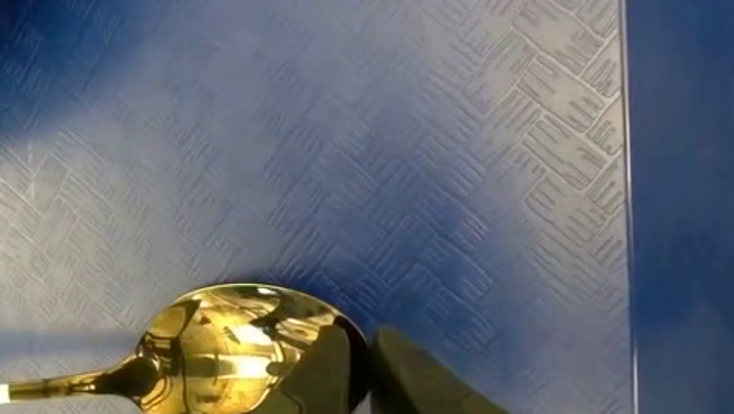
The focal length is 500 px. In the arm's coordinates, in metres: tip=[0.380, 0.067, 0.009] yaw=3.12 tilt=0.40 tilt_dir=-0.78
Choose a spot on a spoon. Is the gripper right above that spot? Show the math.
Spoon: at (226, 340)
Going straight down, the gripper lands at: (359, 343)
Offset right in the image ~ -0.028 m
Offset up in the image ~ 0.001 m
Image right, in the arm's axes = (cos(yaw), sin(yaw)) = (cos(3.12), sin(3.12)) = (-1.000, 0.022)
Image up, in the arm's axes = (-sin(yaw), cos(yaw)) = (-0.022, -1.000)
Move = offset right * image right + offset up * image up = -0.028 * (-1.000, 0.022) + 0.001 * (-0.022, -1.000) = (0.028, -0.002) m
Goal = tip + move = (0.380, 0.067) + (0.028, -0.002) = (0.408, 0.065) m
Length of the move = sqrt(0.028**2 + (-0.002)**2) = 0.028 m
Lined up (within 0.02 m)? 0.028 >= 0.02, so no
